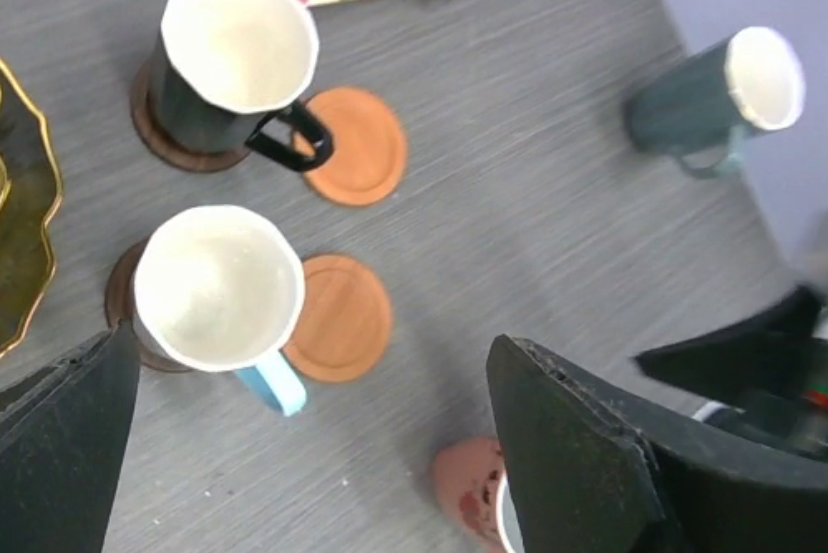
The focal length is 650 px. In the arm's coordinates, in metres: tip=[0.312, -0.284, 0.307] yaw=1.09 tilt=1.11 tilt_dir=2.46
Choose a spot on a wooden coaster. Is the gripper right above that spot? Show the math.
Wooden coaster: at (342, 331)
Where the gripper would land: (189, 373)
Gap right in the image ≈ 0.123 m
Gap up in the image ≈ 0.034 m
Image right, in the arm's axes = (cos(yaw), sin(yaw)) = (cos(1.09), sin(1.09)) = (0.462, 0.887)
Image up, in the arm's axes = (-sin(yaw), cos(yaw)) = (-0.887, 0.462)
Move = gap right × image right + gap up × image up = 0.123 × (0.462, 0.887) + 0.034 × (-0.887, 0.462) = (0.027, 0.125) m
Goal = tip + move = (0.312, -0.284) + (0.027, 0.125) = (0.339, -0.159) m
Length of the move = √(0.027² + 0.125²) = 0.128 m
Lined up (within 0.02 m)? 0.128 ≥ 0.02, so no
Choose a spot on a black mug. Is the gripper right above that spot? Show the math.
Black mug: at (236, 52)
Where the gripper would land: (189, 373)
Gap right in the image ≈ 0.018 m
Gap up in the image ≈ 0.167 m
Image right, in the arm's axes = (cos(yaw), sin(yaw)) = (cos(1.09), sin(1.09)) = (0.462, 0.887)
Image up, in the arm's axes = (-sin(yaw), cos(yaw)) = (-0.887, 0.462)
Move = gap right × image right + gap up × image up = 0.018 × (0.462, 0.887) + 0.167 × (-0.887, 0.462) = (-0.140, 0.093) m
Goal = tip + move = (0.312, -0.284) + (-0.140, 0.093) = (0.172, -0.191) m
Length of the move = √((-0.140)² + 0.093²) = 0.168 m
Lined up (within 0.02 m)? 0.168 ≥ 0.02, so no
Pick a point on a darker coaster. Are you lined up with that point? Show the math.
Darker coaster: at (194, 163)
Where the gripper would land: (189, 373)
Gap right in the image ≈ 0.015 m
Gap up in the image ≈ 0.141 m
Image right, in the arm's axes = (cos(yaw), sin(yaw)) = (cos(1.09), sin(1.09)) = (0.462, 0.887)
Image up, in the arm's axes = (-sin(yaw), cos(yaw)) = (-0.887, 0.462)
Move = gap right × image right + gap up × image up = 0.015 × (0.462, 0.887) + 0.141 × (-0.887, 0.462) = (-0.118, 0.078) m
Goal = tip + move = (0.312, -0.284) + (-0.118, 0.078) = (0.194, -0.206) m
Length of the move = √((-0.118)² + 0.078²) = 0.141 m
Lined up (within 0.02 m)? 0.141 ≥ 0.02, so no
